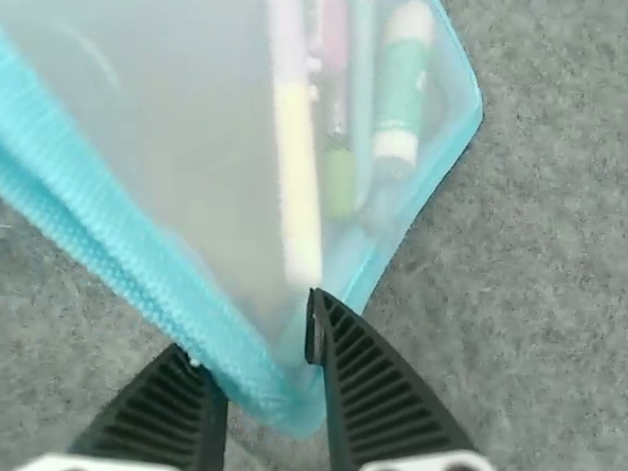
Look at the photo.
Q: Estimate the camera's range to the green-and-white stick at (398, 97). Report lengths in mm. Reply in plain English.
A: The distance between the lens and the green-and-white stick at (398, 97) is 213 millimetres.
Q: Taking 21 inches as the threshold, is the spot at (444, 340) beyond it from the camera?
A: no
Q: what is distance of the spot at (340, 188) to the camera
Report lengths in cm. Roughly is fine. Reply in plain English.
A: From the lens, the spot at (340, 188) is about 20 centimetres away.
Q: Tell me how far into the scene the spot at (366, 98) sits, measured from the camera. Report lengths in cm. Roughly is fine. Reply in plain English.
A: Along the camera's viewing axis, the spot at (366, 98) is 21 centimetres out.
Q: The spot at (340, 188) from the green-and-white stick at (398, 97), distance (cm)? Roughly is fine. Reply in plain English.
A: Going straight from the spot at (340, 188) to the green-and-white stick at (398, 97) covers 5 centimetres.
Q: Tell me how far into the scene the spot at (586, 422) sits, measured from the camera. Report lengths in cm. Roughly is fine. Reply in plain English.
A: The camera sees the spot at (586, 422) at a depth of 24 centimetres.
